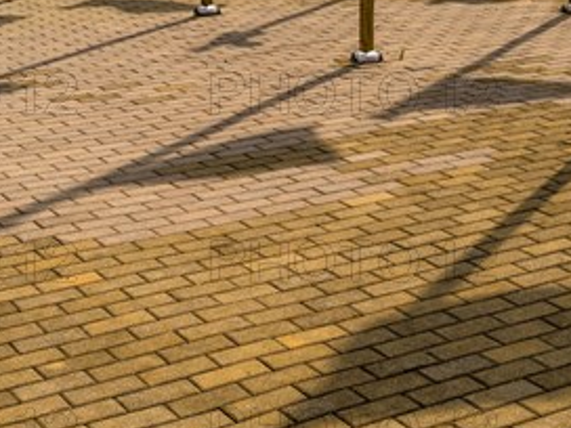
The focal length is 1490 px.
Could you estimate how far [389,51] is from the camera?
12.5 m

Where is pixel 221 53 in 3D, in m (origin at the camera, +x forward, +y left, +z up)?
(12.57, 0.54, 1.35)

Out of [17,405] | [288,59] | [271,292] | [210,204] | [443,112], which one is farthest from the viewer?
[288,59]

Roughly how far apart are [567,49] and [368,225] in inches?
209

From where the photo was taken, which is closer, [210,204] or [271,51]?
[210,204]

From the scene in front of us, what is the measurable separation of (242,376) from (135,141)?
390 cm

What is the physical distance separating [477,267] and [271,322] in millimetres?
1174

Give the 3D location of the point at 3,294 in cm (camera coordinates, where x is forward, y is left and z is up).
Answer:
(696, 129, -37)

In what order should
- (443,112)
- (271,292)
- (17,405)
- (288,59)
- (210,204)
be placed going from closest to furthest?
(17,405) → (271,292) → (210,204) → (443,112) → (288,59)

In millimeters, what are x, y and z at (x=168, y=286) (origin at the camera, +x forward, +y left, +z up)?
(7008, 539, -335)

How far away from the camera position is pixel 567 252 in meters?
7.33

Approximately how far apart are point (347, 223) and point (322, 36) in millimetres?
5684

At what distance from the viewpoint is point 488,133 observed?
9.73 m

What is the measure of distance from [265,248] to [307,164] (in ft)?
5.19

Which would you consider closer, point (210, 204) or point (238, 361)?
point (238, 361)

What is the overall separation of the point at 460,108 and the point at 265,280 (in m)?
3.79

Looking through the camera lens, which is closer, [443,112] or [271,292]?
[271,292]

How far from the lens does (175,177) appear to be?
28.9ft

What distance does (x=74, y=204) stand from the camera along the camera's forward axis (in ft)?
27.2

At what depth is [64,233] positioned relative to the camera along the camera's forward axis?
780cm

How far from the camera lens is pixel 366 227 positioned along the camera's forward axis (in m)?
7.83

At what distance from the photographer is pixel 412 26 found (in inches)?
543

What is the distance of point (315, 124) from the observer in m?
10.0
